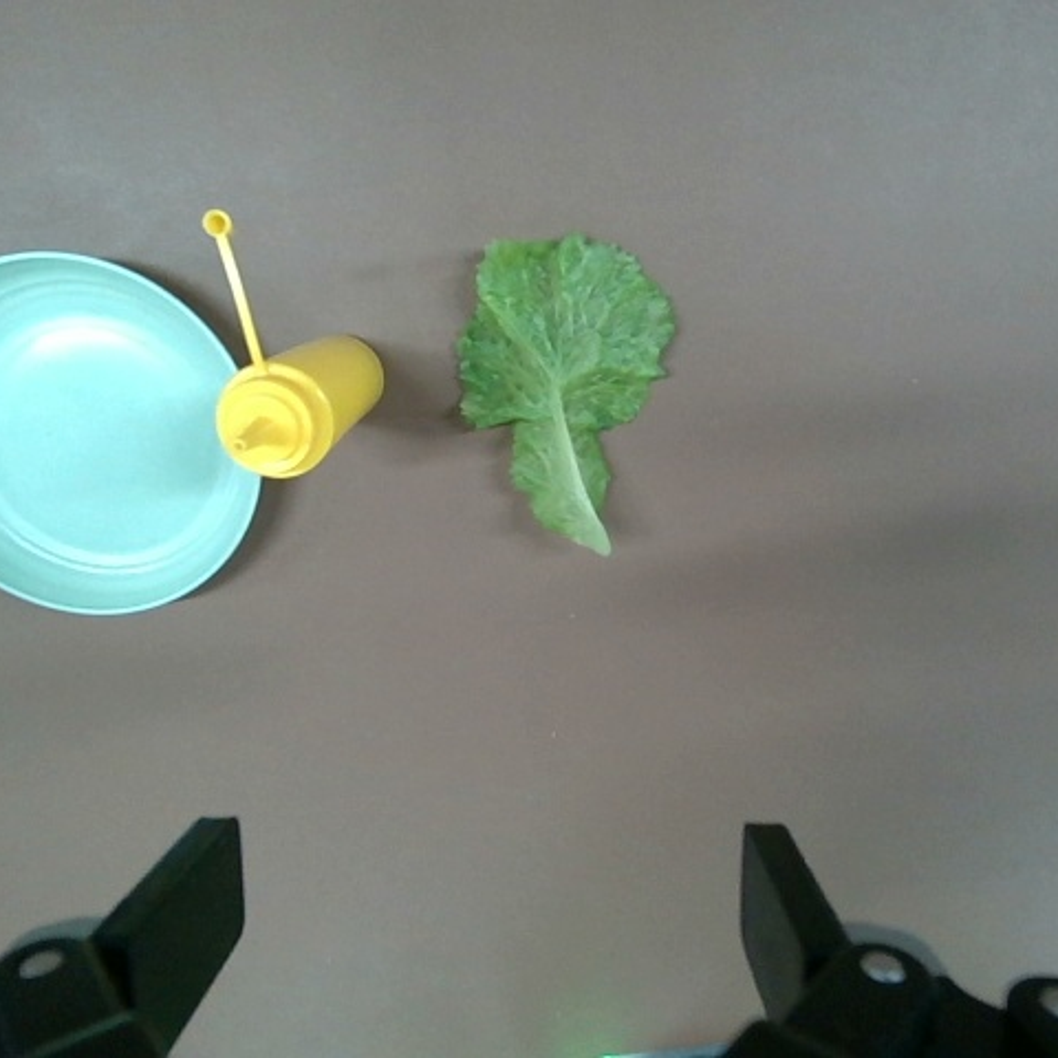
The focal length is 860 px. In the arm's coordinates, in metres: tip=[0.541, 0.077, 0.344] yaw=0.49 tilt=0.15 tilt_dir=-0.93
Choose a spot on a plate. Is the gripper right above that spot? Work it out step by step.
Plate: pixel (54, 384)
Where the gripper would land: (517, 486)
Gap right in the image ≈ -0.255 m
Gap up in the image ≈ 0.059 m
Image right, in the arm's axes = (cos(yaw), sin(yaw)) = (cos(0.49), sin(0.49)) = (0.882, 0.471)
Image up, in the arm's axes = (-sin(yaw), cos(yaw)) = (-0.471, 0.882)
Move = gap right * image right + gap up * image up = -0.255 * (0.882, 0.471) + 0.059 * (-0.471, 0.882) = (-0.253, -0.068) m
Target = tip + move = (0.541, 0.077) + (-0.253, -0.068) = (0.288, 0.009) m
Distance to move = sqrt((-0.253)^2 + (-0.068)^2) = 0.262 m
Lined up (within 0.02 m)? 0.262 >= 0.02, so no
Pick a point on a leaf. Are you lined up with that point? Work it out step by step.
Leaf: pixel (567, 331)
Where the gripper would land: (517, 486)
Gap right in the image ≈ 0.029 m
Gap up in the image ≈ 0.084 m
Image right, in the arm's axes = (cos(yaw), sin(yaw)) = (cos(0.49), sin(0.49)) = (0.882, 0.471)
Image up, in the arm's axes = (-sin(yaw), cos(yaw)) = (-0.471, 0.882)
Move = gap right * image right + gap up * image up = 0.029 * (0.882, 0.471) + 0.084 * (-0.471, 0.882) = (-0.014, 0.088) m
Target = tip + move = (0.541, 0.077) + (-0.014, 0.088) = (0.527, 0.165) m
Distance to move = sqrt((-0.014)^2 + 0.088^2) = 0.089 m
Lined up (within 0.02 m)? 0.089 >= 0.02, so no
